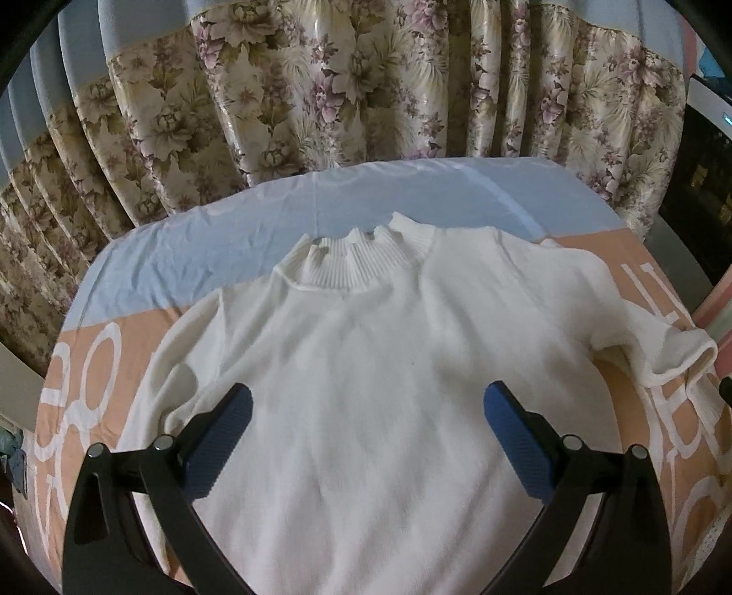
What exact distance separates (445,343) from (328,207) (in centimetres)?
25.0

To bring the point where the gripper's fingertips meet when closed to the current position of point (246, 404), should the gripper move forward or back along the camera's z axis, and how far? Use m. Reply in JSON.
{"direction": "back", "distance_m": 0.028}

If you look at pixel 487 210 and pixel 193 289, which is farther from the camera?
pixel 487 210

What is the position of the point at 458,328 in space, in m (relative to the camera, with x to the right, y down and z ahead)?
(0.078, 0.023, 0.230)

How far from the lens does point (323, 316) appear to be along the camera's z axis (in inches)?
9.89

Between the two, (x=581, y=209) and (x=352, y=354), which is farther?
(x=581, y=209)

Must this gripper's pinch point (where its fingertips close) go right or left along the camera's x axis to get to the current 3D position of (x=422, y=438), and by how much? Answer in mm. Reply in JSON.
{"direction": "right", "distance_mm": 39}

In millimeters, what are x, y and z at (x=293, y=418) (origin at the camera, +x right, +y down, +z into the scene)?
(-56, 89, 195)

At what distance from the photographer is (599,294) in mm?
218

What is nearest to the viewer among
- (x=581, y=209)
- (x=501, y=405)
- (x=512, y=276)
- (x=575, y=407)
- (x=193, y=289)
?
(x=501, y=405)

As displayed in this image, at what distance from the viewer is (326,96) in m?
0.43

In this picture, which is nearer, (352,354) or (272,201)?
(352,354)

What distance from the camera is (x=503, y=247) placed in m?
0.28

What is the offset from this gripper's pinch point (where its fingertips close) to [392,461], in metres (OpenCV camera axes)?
(0.018, 0.075, 0.039)

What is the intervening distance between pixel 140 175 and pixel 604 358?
972 millimetres

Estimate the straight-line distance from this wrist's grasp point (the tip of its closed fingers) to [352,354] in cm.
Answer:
9.7

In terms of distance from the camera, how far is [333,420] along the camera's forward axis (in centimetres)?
19.2

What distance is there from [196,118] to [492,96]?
0.69 m

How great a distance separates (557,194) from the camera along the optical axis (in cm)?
35.9

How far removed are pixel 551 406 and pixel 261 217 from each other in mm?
412

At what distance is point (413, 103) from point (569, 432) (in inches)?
24.59

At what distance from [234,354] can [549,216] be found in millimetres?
424

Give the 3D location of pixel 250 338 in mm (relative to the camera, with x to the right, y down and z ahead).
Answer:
(-106, 35, 240)

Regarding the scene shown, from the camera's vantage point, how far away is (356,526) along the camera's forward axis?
0.14 metres

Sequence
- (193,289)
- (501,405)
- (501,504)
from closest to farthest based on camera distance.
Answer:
(501,405) < (501,504) < (193,289)

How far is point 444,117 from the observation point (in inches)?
19.59

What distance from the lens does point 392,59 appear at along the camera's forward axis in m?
0.44
